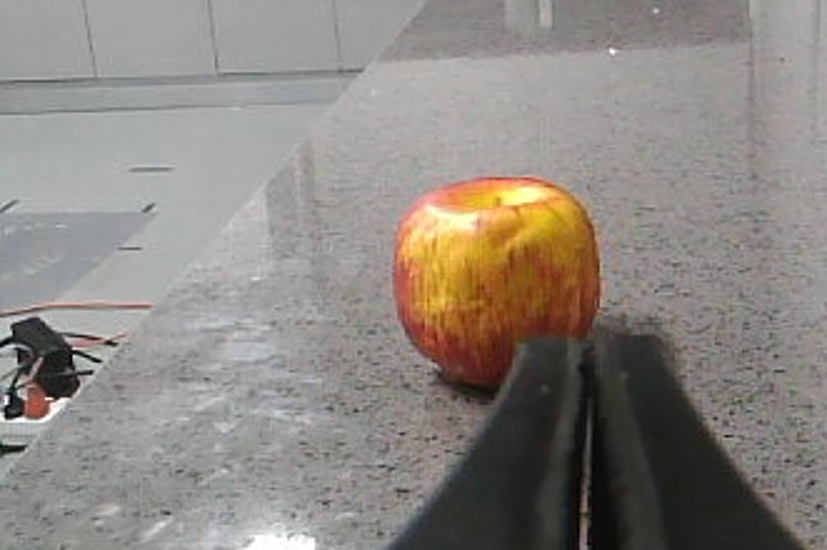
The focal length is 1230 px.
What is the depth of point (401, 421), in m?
0.410
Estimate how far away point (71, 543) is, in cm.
35.4
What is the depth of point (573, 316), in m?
0.417
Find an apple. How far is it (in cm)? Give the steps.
Position in the image: (495, 278)
Edges: (393, 282), (600, 282)
Size in the image = 600 - 393 = 207 px
Actual size ≈ 7.1 cm
Distance from the camera = focal length · actual size / size in the image = 1230 · 7.1 / 207 = 42.2 cm
